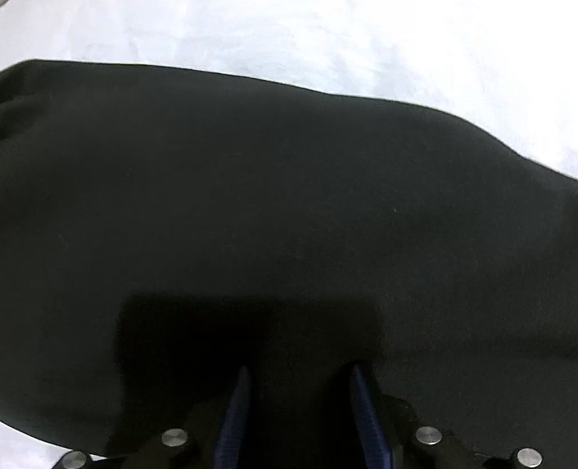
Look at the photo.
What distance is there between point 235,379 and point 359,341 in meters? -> around 0.05 m
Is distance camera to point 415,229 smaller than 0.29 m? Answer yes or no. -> yes
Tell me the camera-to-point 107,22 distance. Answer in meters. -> around 0.24 m
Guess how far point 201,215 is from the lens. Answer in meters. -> around 0.13 m
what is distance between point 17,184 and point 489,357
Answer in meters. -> around 0.24 m
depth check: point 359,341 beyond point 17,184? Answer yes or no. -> no
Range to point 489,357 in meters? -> around 0.11 m
